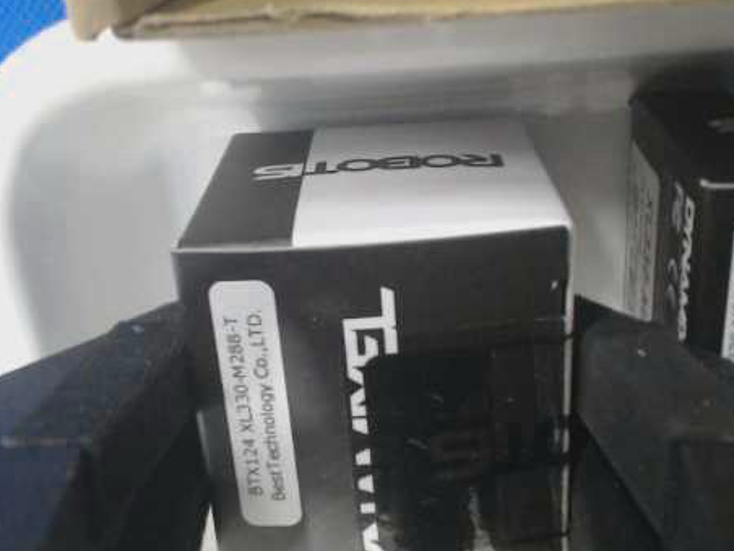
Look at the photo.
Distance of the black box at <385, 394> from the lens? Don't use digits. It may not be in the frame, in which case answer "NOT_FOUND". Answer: One hundred thirty-one millimetres
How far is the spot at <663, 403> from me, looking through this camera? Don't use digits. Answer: One hundred four millimetres
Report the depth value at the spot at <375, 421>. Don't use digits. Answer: One hundred thirty-three millimetres
